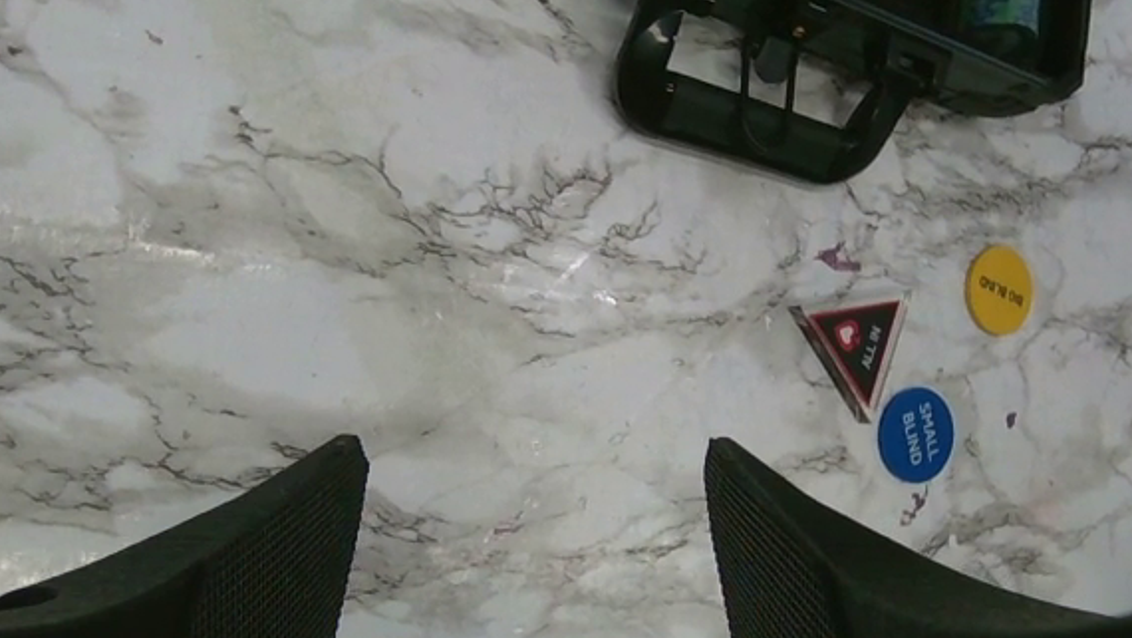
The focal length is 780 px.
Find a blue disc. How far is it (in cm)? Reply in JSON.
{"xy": [916, 424], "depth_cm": 39.4}
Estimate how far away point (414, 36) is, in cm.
29.8
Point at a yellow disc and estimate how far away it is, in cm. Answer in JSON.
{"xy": [1001, 287], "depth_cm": 41.8}
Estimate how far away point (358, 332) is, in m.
0.29
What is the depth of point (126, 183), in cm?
26.0
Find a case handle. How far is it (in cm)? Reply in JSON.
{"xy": [692, 112], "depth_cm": 32.4}
